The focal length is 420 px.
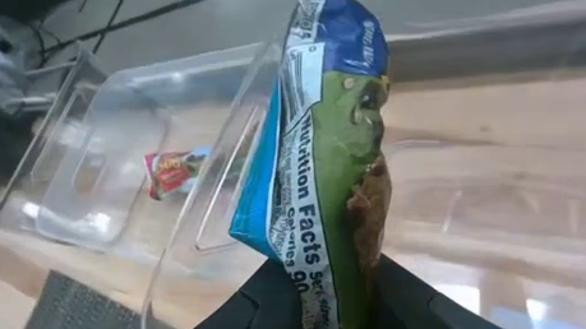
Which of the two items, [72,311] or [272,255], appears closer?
[272,255]

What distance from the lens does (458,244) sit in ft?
0.701

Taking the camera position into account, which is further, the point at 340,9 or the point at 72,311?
the point at 72,311

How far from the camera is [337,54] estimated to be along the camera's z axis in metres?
0.085

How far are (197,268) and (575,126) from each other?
0.252 metres

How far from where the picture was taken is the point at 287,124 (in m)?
0.086

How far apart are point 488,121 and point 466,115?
0.013 m

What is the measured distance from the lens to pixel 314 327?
0.267 ft

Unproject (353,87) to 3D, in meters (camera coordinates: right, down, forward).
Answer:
(0.012, -0.015, 0.084)

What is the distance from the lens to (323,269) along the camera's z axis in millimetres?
79

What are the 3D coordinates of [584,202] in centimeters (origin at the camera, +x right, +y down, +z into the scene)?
(13.4, 1.7, 19.2)

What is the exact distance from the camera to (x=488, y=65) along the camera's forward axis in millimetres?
251

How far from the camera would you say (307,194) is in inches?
3.16

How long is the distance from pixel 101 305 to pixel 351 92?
1.131 ft

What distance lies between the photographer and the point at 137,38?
112.38 inches

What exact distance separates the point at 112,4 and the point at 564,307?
377.3cm

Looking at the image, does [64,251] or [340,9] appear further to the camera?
[64,251]
